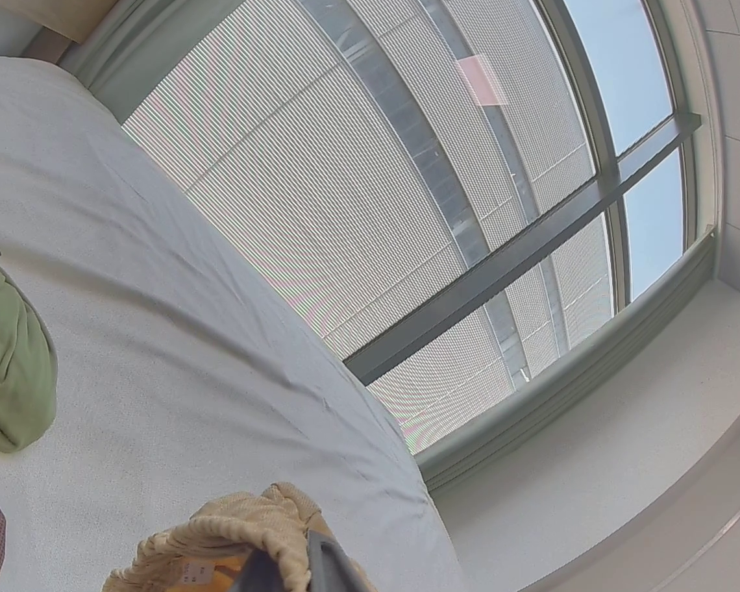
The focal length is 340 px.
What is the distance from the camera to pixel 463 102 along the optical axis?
1277mm

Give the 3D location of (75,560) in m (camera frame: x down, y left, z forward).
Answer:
(0.158, 0.174, 0.112)

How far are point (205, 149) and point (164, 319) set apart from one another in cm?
85.3

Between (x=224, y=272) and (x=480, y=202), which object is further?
(x=480, y=202)

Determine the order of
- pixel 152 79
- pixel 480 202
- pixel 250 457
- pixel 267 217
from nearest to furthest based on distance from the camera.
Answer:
pixel 250 457 → pixel 152 79 → pixel 267 217 → pixel 480 202

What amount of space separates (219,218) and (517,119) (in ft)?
4.204

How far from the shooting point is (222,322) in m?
0.557

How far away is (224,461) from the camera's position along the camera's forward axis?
31.7cm

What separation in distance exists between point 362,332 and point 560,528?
1.555 metres

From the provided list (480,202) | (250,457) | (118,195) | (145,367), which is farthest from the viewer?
(480,202)

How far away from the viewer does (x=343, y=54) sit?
105.6 cm

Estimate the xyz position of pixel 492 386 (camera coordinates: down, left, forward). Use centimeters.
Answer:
(49.4, -71.9, 189.5)

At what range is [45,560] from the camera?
95 mm

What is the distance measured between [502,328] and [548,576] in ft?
4.533

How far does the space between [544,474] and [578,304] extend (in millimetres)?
989

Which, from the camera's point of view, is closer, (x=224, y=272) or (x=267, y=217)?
(x=224, y=272)

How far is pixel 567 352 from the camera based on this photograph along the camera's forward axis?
1.979m

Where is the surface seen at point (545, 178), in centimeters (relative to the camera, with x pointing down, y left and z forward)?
(-56.9, -84.4, 156.5)

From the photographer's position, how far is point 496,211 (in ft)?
5.058

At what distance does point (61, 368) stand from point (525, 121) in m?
1.733

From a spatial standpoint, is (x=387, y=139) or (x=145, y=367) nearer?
(x=145, y=367)

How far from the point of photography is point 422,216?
4.662ft

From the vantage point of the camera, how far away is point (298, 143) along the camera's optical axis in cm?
112.6
